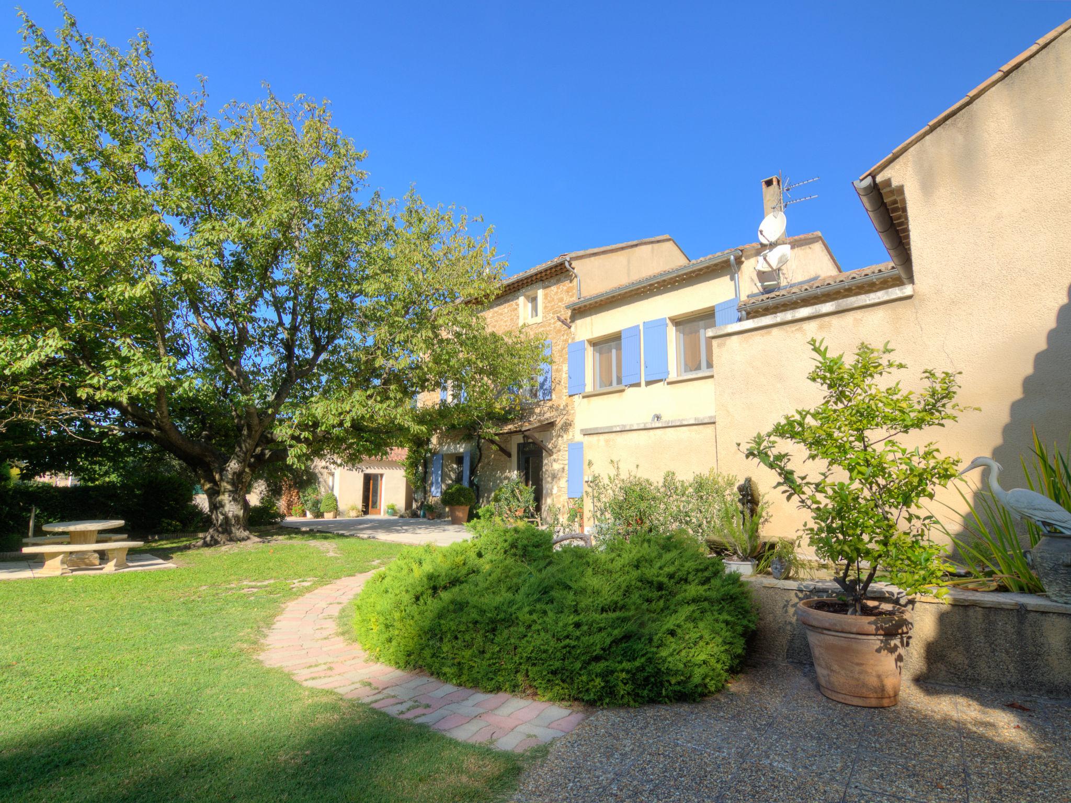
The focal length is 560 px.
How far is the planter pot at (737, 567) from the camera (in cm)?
530.5
